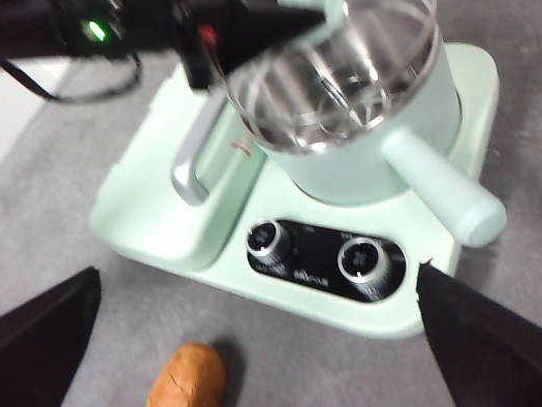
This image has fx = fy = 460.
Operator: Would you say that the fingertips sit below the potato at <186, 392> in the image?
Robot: No.
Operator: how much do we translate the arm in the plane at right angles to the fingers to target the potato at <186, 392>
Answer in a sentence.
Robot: Depth aside, aligning with the potato at <186, 392> needs a move of 0.057 meters to the left and 0.223 meters down.
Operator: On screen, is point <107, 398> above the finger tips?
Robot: No.
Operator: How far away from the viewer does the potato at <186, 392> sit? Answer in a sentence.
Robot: Seen from the camera, the potato at <186, 392> lies at a depth of 0.366 meters.
